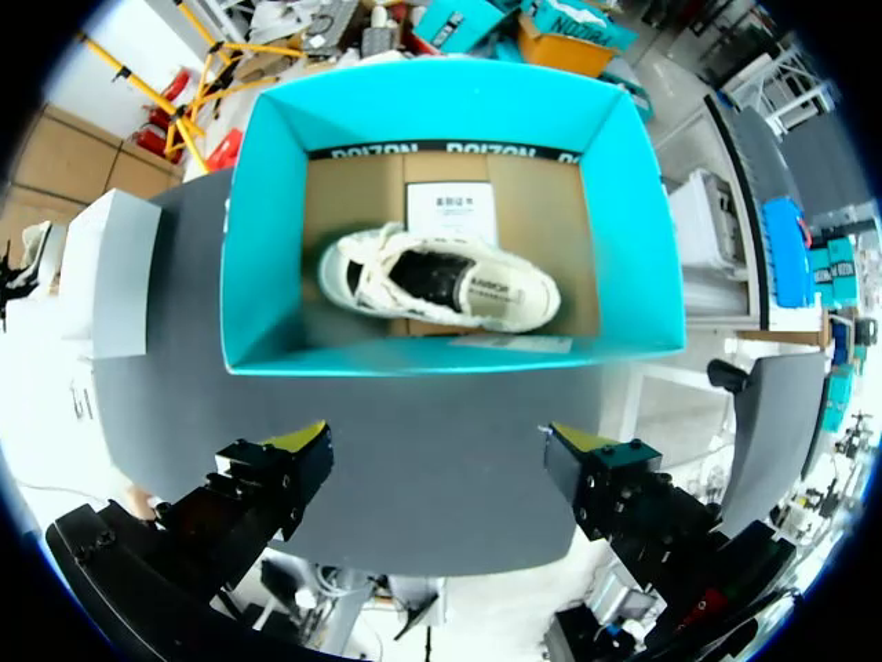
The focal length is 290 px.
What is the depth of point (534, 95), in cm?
22.7
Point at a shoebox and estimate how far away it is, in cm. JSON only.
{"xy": [323, 173], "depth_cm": 33.5}
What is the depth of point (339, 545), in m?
0.352
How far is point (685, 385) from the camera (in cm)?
35.8
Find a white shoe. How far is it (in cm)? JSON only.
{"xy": [390, 272], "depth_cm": 28.2}
